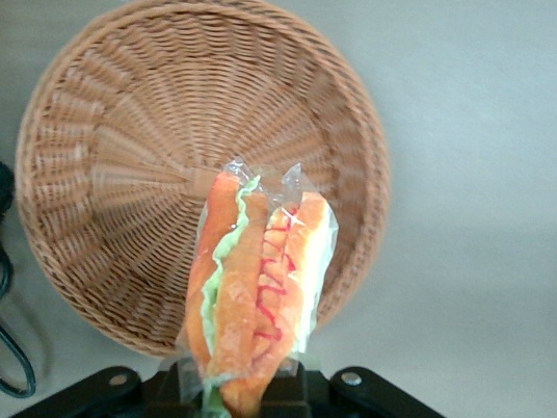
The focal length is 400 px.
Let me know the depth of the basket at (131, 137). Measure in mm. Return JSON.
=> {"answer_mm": 346}
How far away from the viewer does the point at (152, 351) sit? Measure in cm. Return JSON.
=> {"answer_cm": 33.7}
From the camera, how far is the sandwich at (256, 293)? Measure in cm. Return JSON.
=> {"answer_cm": 12.0}
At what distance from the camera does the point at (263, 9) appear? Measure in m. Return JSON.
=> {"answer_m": 0.290}
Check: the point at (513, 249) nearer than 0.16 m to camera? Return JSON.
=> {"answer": false}
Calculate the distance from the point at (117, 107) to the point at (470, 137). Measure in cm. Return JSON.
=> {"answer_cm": 31.1}
